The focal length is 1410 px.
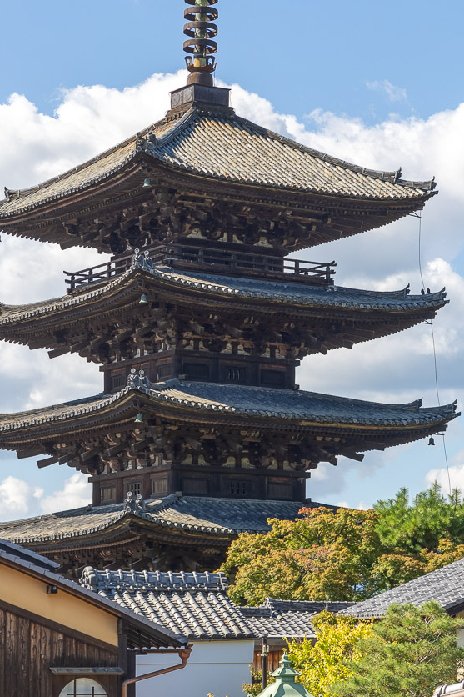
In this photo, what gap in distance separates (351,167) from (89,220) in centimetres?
865

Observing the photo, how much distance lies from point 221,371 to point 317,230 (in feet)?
20.0

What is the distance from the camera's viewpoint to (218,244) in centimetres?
4307

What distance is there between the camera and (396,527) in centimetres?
5231

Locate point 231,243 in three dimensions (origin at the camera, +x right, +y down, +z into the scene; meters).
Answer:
(-0.02, -3.20, 43.25)

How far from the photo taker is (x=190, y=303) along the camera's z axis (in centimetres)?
4022

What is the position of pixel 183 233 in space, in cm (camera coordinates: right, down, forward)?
(-144, -343, 4239)

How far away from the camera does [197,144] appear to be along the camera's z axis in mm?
43402

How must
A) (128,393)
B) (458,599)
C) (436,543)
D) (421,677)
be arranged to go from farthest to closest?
(436,543)
(128,393)
(458,599)
(421,677)

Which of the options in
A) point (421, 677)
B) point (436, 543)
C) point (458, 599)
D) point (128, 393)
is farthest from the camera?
point (436, 543)

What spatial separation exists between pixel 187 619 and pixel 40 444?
1370 cm

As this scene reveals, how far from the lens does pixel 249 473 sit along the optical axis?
135ft

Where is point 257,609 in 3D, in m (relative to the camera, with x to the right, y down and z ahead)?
(0.61, 6.12, 32.95)

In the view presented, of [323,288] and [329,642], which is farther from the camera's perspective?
[323,288]

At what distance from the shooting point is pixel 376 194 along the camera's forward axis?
4284 cm

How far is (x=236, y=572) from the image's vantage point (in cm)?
3750

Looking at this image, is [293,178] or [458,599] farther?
[293,178]

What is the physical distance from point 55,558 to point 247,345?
866 centimetres

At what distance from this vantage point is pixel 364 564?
3749 cm

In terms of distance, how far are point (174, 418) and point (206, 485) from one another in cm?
299

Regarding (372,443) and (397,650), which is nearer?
(397,650)

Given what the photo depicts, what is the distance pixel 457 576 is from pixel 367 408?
30.7 feet

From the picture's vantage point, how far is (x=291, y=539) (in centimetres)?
3675
